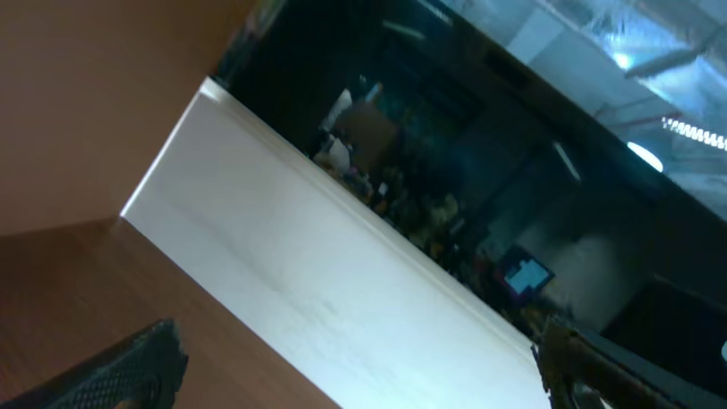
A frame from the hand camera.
distance camera point (x=90, y=168)
[metres]
0.68 m
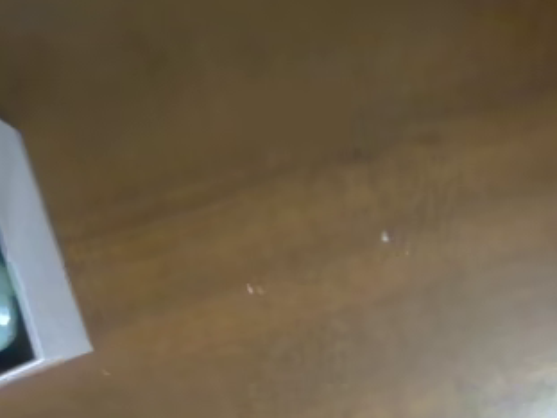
distance camera point (x=74, y=130)
[metres]
0.46 m
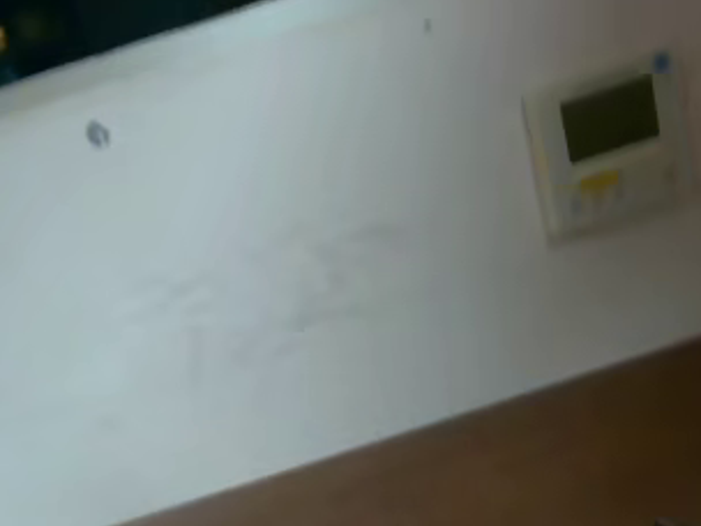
distance camera point (x=70, y=268)
[metres]
0.59 m
